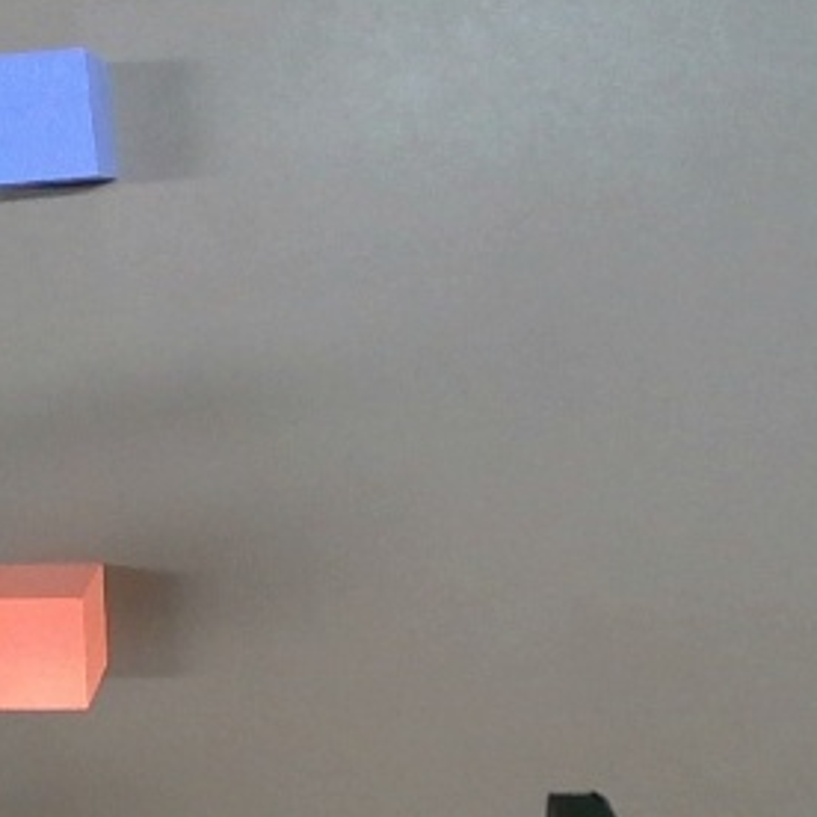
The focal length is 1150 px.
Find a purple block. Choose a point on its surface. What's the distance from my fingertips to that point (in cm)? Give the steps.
Where the fingertips would meet: pixel (210, 815), depth ~ 16.4 cm
Purple block: pixel (37, 119), depth ~ 53.5 cm
Ahead = object depth - fingertip depth = 53.5 - 16.4 = 37.1 cm
Right of the fingertips ~ -10.6 cm
Down from the fingertips ~ -19.0 cm
Total distance = sqrt(ahead**2 + right**2 + down**2) = sqrt(37.1**2 + (-10.6)**2 + (-19.0)**2) = 43.0 cm
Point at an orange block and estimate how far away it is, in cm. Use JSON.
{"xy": [37, 637], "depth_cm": 58.4}
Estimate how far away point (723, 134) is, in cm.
58.5
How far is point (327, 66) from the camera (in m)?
0.584
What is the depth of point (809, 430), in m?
0.612
